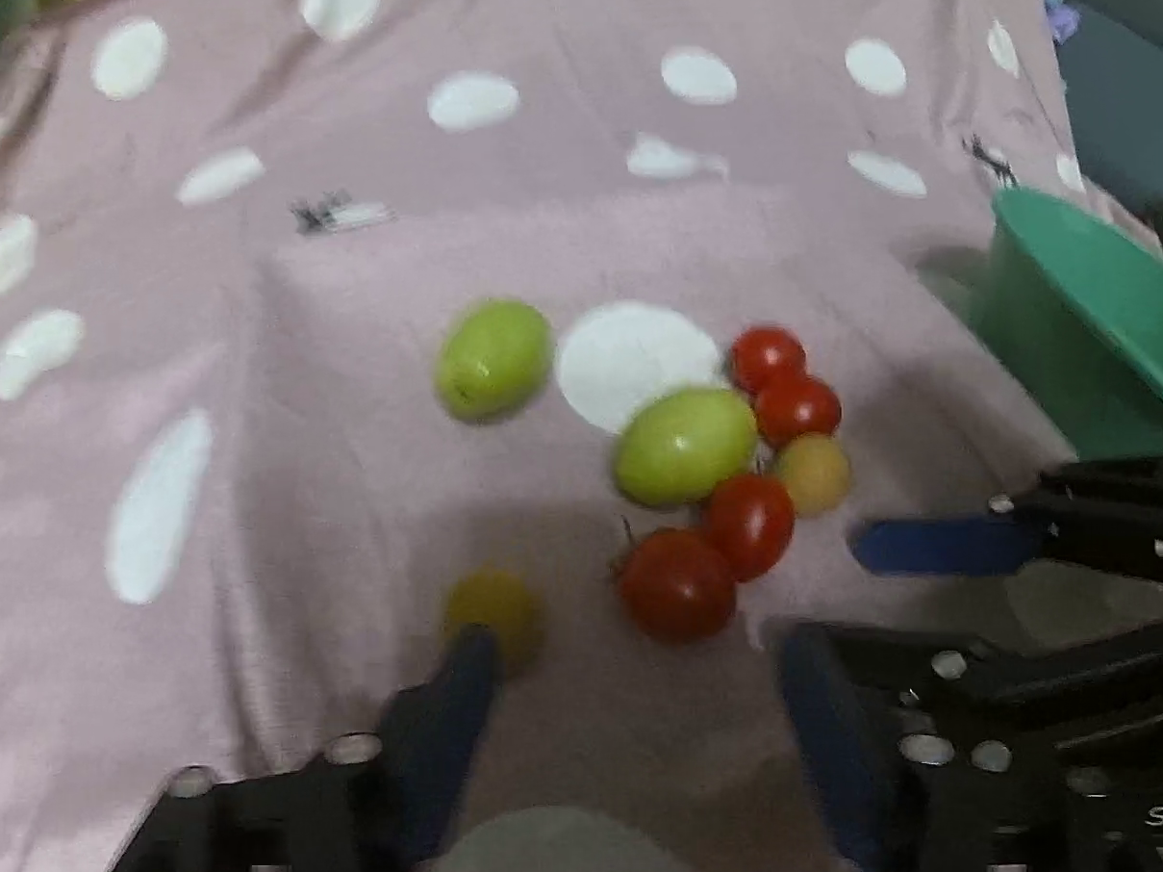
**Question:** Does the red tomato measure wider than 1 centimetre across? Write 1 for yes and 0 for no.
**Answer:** 1

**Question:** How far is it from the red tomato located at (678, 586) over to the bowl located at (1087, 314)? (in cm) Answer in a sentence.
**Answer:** As the crow flies, the red tomato to the bowl is 17.3 centimetres.

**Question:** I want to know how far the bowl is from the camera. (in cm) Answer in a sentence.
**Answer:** The distance between the lens and the bowl is 16.1 centimetres.

